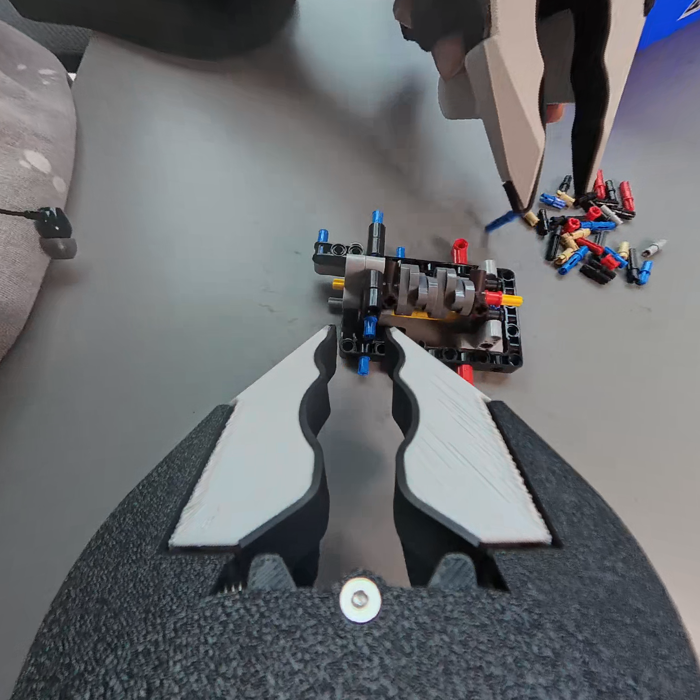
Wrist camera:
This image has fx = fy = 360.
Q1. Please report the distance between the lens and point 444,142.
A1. 237 mm

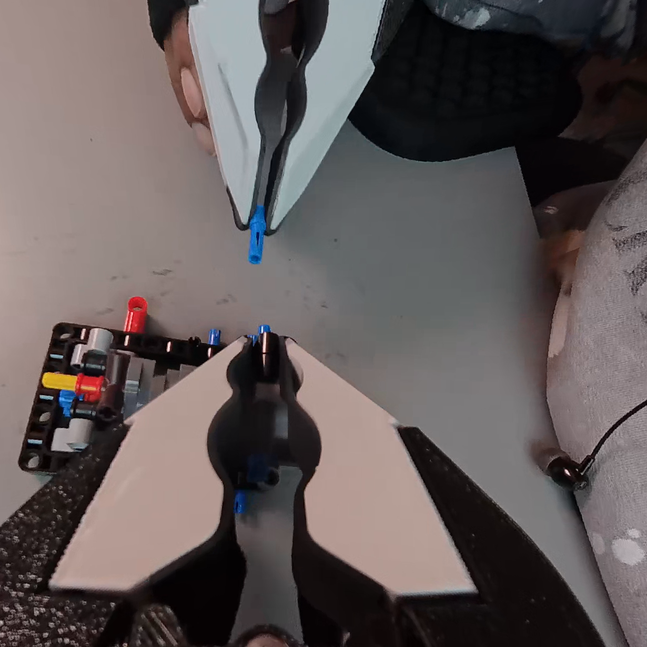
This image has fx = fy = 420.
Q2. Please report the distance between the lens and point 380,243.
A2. 233 mm

